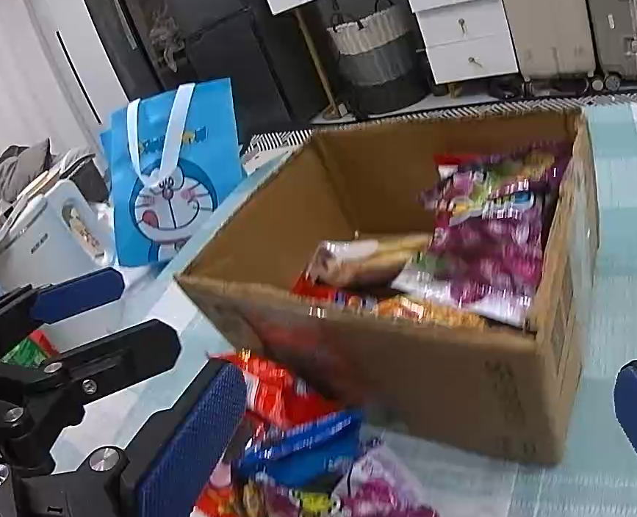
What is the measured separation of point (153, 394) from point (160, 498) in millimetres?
307

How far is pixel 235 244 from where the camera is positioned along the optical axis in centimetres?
27.7

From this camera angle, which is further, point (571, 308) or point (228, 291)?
point (228, 291)

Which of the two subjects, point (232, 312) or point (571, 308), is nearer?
point (571, 308)

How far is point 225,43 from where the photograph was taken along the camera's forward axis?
6.761 feet

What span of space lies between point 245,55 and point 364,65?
0.644 m

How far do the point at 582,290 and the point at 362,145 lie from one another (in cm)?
18.4

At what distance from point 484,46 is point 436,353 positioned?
5.622ft

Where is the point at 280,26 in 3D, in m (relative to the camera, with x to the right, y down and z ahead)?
(-0.235, -1.099, 1.972)

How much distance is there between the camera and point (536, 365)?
0.395ft

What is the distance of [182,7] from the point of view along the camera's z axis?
2046 mm

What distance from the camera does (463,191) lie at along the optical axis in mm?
190

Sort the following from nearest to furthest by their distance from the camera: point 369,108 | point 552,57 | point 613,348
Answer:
point 613,348
point 552,57
point 369,108

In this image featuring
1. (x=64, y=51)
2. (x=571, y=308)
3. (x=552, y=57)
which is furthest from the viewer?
(x=64, y=51)

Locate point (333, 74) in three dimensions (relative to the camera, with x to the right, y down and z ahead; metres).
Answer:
(0.047, -0.919, 2.139)

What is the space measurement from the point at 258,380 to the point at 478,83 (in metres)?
1.797

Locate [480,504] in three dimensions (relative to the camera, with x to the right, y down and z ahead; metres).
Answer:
(0.069, 0.117, 0.178)

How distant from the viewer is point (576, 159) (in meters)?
0.170

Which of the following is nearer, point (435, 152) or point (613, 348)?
point (613, 348)

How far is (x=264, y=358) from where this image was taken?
24.9 centimetres

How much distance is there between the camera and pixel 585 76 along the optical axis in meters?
1.373

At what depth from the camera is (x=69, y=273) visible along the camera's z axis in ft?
2.061

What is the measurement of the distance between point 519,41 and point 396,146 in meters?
1.510
